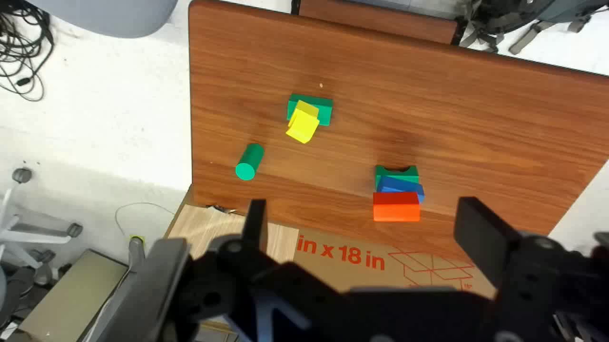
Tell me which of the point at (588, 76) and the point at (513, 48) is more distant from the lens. point at (513, 48)
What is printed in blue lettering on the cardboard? The lettering is red, not blue.
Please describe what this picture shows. The picture shows a view past dark gripper fingers of a wooden tabletop holding several colorful blocks, with cardboard below it and a pale floor around it.
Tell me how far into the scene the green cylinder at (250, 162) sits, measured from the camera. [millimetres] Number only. 497
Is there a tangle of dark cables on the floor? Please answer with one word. Yes
